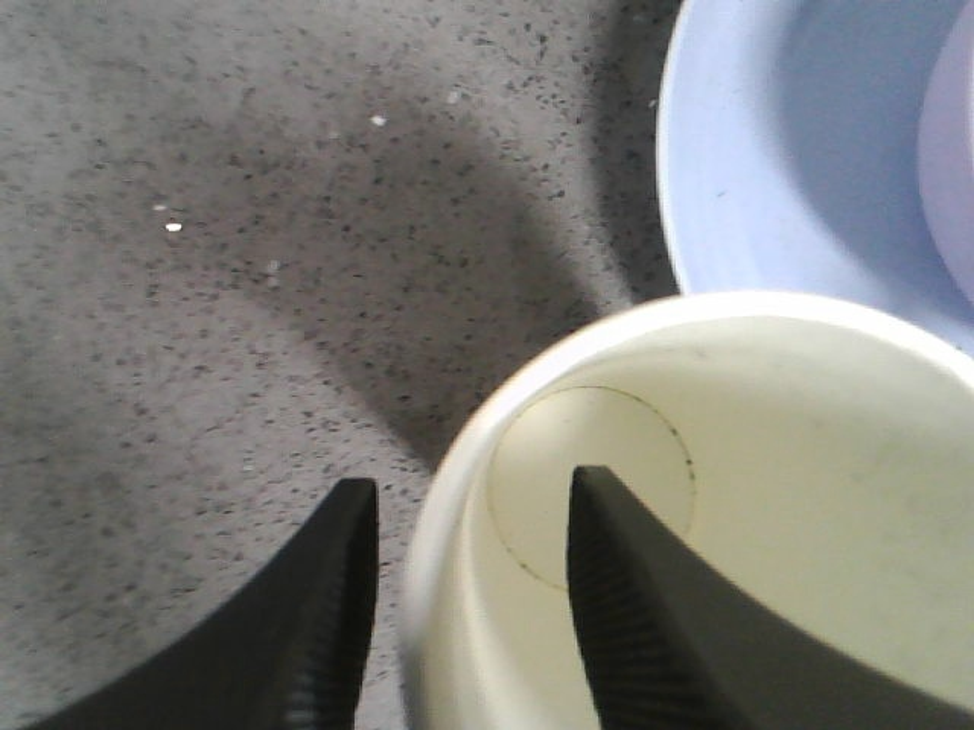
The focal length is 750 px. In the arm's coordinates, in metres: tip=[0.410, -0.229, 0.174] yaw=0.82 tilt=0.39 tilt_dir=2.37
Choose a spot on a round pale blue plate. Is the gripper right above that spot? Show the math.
Round pale blue plate: at (793, 99)
Going straight down, the gripper lands at: (470, 519)
Offset right in the image: about 0.090 m
Offset up in the image: about 0.097 m
Image right, in the arm's axes = (cos(yaw), sin(yaw)) = (cos(0.82), sin(0.82)) = (0.682, 0.731)
Image up, in the arm's axes = (-sin(yaw), cos(yaw)) = (-0.731, 0.682)
Move = offset right * image right + offset up * image up = 0.090 * (0.682, 0.731) + 0.097 * (-0.731, 0.682) = (-0.010, 0.132) m
Target = tip + move = (0.410, -0.229) + (-0.010, 0.132) = (0.400, -0.097) m
Distance to move = sqrt((-0.010)^2 + 0.132^2) = 0.132 m
Lined up (within 0.02 m)? 0.132 >= 0.02, so no
